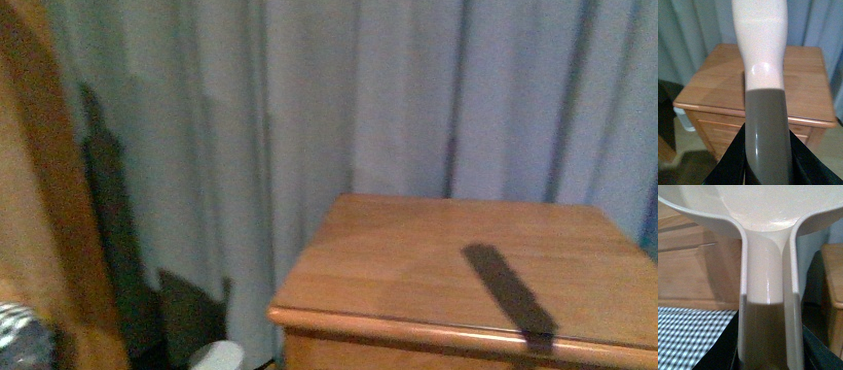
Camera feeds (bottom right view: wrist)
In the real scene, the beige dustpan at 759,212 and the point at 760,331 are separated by 13 centimetres, point to point.
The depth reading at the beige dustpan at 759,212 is 16 centimetres.
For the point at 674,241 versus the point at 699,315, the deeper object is the point at 699,315.
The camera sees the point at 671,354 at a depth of 46 centimetres.
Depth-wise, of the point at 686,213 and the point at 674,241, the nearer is the point at 686,213.
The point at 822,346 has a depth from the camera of 7 centimetres.
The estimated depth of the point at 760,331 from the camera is 8 centimetres.
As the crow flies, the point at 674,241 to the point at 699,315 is 28 centimetres.
